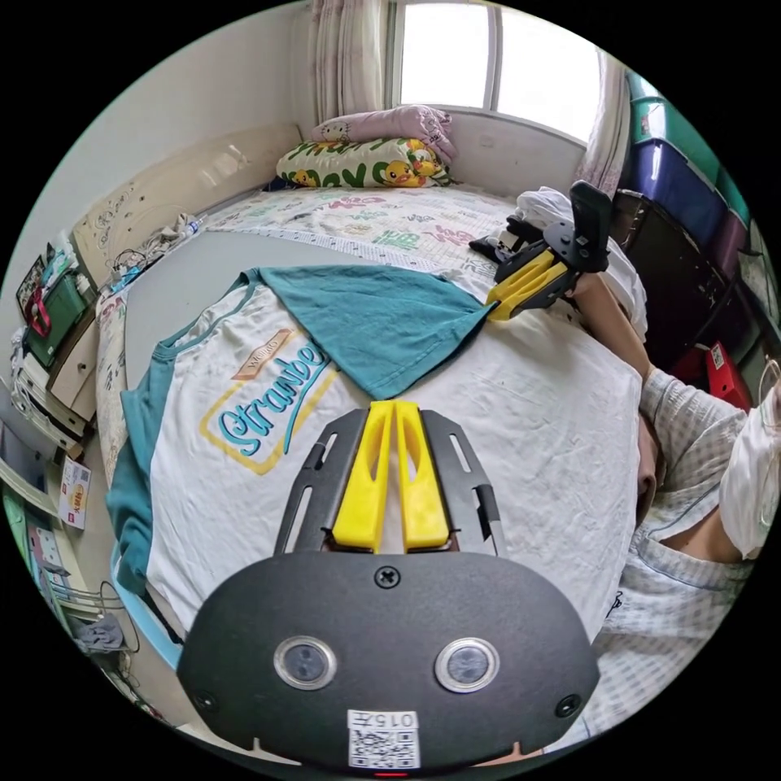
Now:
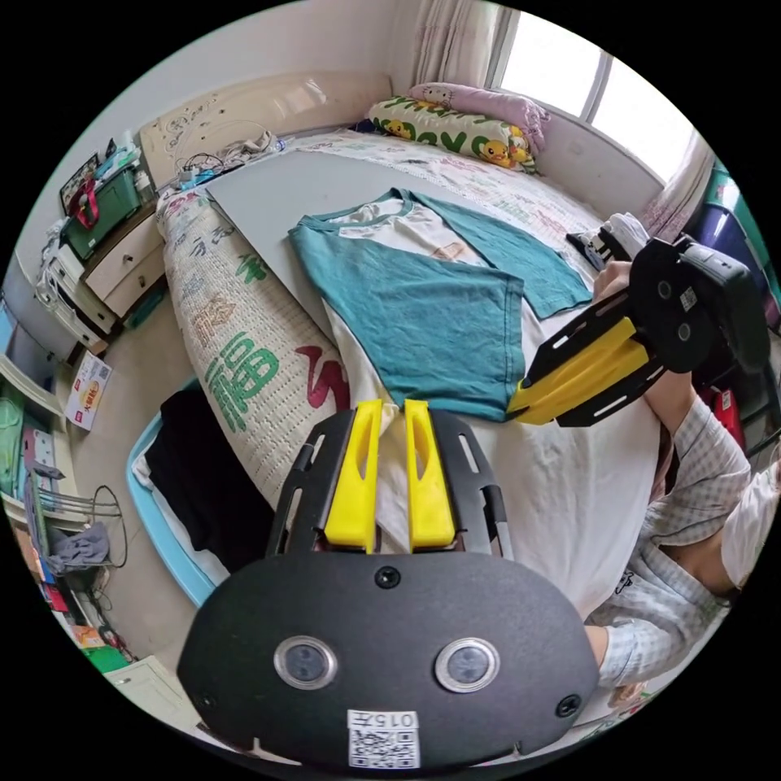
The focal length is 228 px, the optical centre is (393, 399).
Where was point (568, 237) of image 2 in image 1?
[472, 245]
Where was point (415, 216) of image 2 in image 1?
[248, 308]
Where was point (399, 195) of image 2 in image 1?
[248, 279]
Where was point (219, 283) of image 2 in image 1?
[112, 429]
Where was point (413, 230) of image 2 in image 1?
[236, 333]
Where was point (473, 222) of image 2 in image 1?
[317, 285]
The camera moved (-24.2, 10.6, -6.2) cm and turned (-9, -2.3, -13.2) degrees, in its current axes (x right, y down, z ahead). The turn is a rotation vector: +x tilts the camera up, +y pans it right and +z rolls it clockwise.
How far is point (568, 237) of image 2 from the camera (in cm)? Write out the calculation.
In image 1: (472, 245)
Lens distortion: too large to triangulate
Estimated depth ≈ 48.5 cm
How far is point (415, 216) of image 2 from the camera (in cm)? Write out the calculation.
In image 1: (248, 308)
Lens distortion: too large to triangulate
Estimated depth ≈ 38.1 cm
